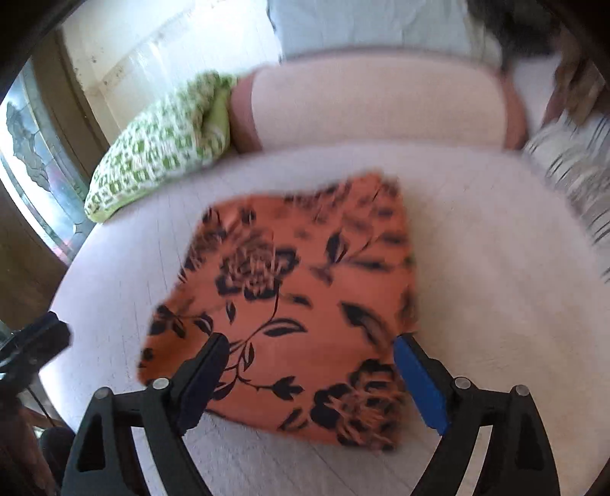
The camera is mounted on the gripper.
The depth of the surface at <456, 106> is 35.9 cm.
The actual distance between the surface at <293, 406> and the surface at <461, 144> is close to 58.9 cm.
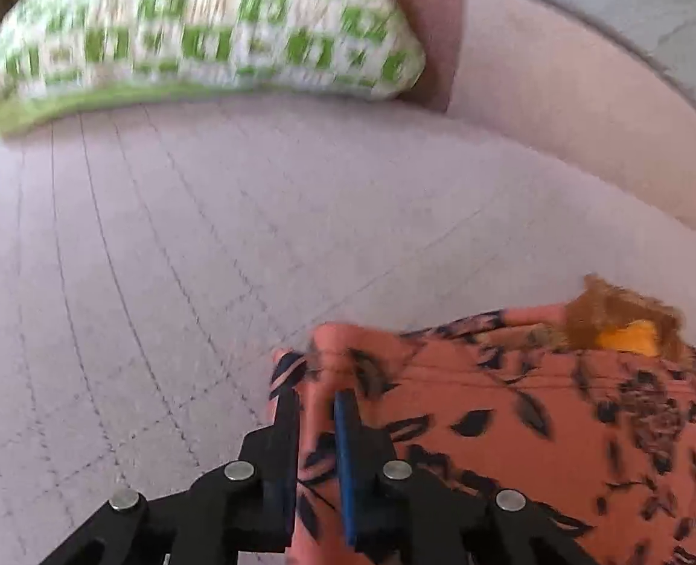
The depth of the surface at <220, 316> is 17.6 cm.
The actual distance between the surface at <406, 354> and the surface at <241, 220> is close to 13.3 cm.
